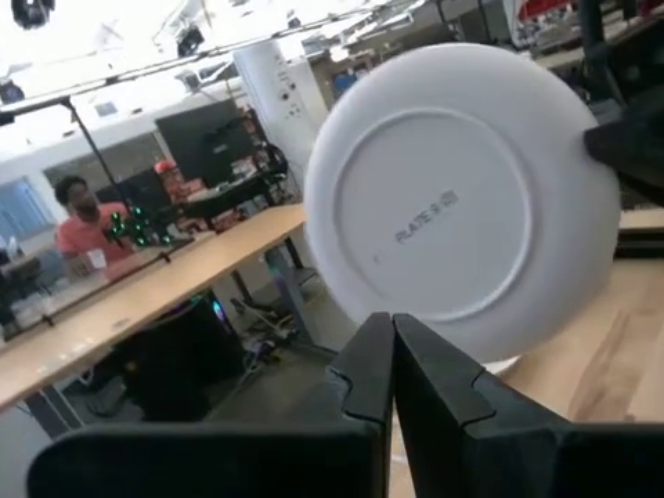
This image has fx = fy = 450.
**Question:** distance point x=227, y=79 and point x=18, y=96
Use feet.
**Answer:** 6.7 feet

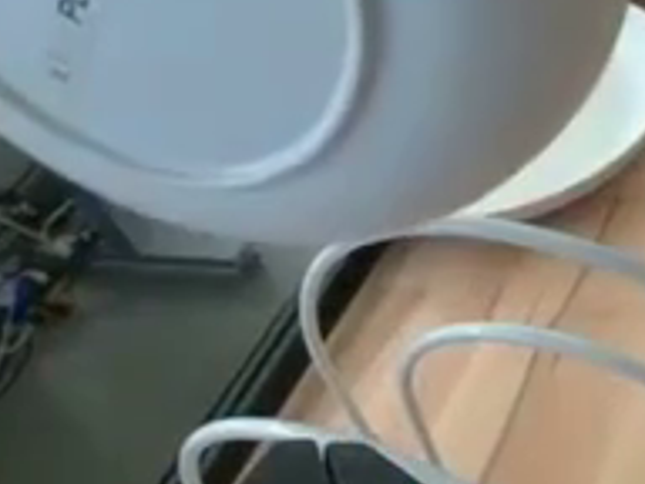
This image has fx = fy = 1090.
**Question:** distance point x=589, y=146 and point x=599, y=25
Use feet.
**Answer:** 1.4 feet

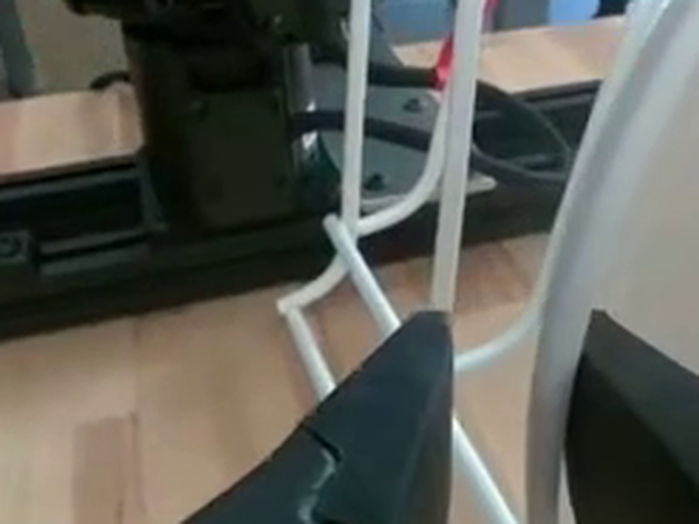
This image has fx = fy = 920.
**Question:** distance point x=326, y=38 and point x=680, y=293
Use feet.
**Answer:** 0.5 feet

